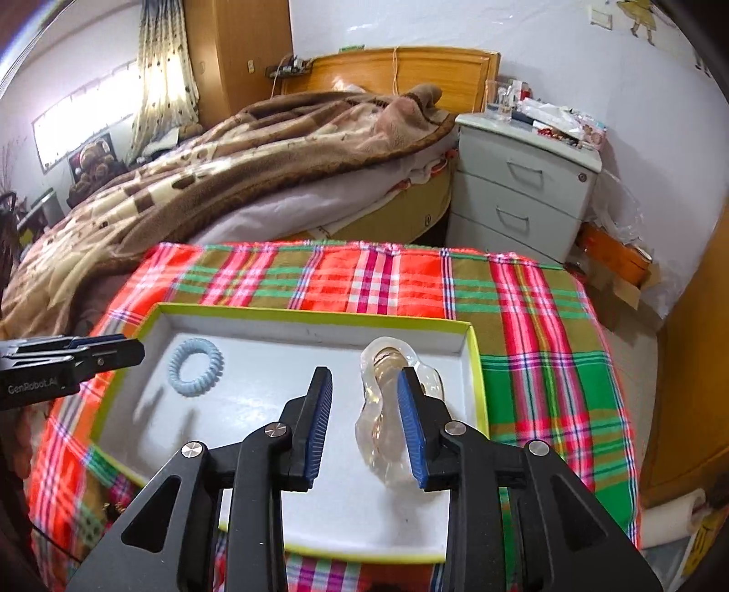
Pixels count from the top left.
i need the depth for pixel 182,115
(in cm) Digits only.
158.5
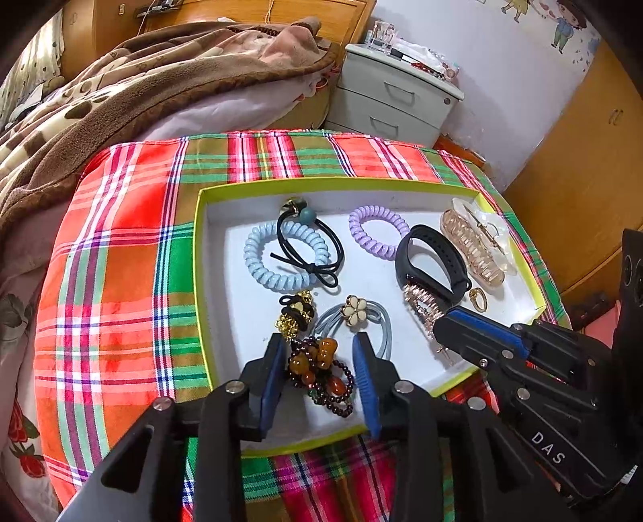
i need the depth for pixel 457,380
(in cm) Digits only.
11.2
